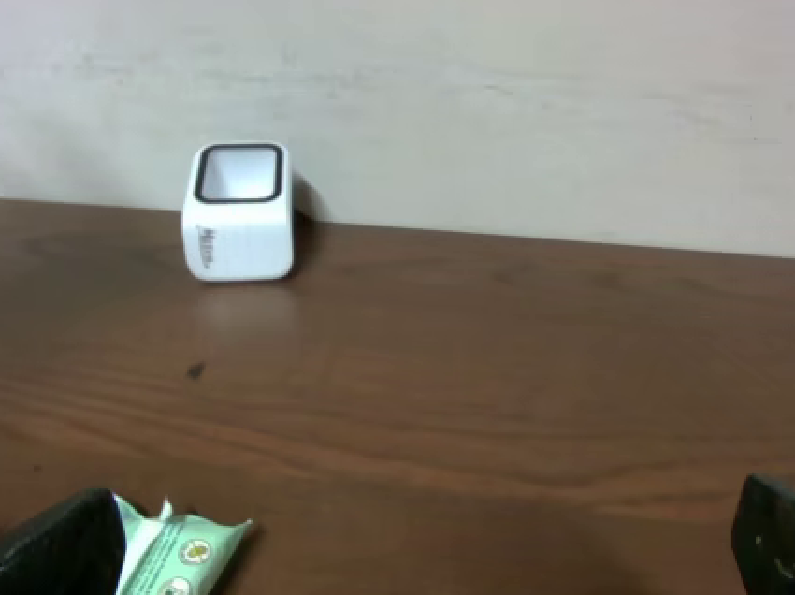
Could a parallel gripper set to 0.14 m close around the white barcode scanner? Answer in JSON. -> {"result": true}
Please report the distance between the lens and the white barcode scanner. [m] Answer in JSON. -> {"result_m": 0.487}
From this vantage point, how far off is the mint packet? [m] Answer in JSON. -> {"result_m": 0.254}
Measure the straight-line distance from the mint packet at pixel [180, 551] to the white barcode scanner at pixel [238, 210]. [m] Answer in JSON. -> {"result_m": 0.299}
